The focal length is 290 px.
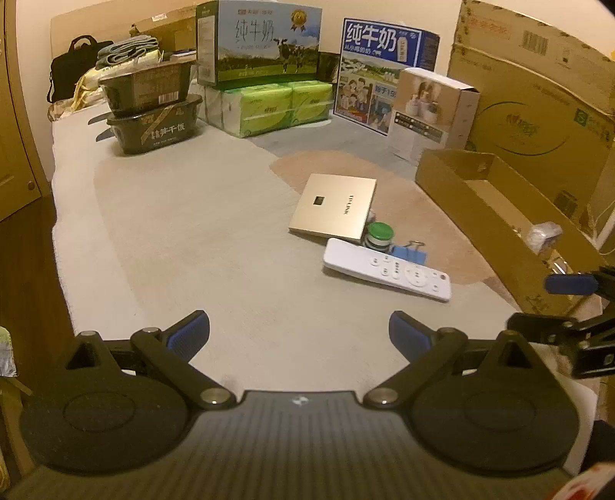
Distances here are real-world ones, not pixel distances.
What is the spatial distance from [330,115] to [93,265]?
65.5 cm

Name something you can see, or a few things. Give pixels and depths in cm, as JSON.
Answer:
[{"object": "white remote", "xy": [386, 268], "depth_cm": 28.8}]

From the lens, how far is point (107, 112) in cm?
70.9

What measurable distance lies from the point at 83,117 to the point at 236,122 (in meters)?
0.678

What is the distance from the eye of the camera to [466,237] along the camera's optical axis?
14.43 inches

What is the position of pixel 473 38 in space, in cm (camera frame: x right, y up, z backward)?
(36.3, 42.9, -39.9)

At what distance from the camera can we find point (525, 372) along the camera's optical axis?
0.179 feet

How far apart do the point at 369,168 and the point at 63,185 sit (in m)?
0.583

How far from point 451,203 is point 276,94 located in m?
0.398

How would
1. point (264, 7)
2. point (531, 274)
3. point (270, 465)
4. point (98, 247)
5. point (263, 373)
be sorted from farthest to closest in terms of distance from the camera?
point (264, 7) > point (98, 247) > point (531, 274) > point (263, 373) > point (270, 465)

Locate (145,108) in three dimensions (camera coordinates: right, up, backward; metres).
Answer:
(-0.297, 0.259, -0.447)

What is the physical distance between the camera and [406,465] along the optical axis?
0.038 metres

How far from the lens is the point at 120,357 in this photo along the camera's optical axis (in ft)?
0.255

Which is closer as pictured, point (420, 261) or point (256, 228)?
point (420, 261)

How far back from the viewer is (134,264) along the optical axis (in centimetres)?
28.5

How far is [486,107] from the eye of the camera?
45.8cm

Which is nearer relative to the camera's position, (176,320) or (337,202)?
(176,320)

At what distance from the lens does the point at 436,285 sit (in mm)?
283
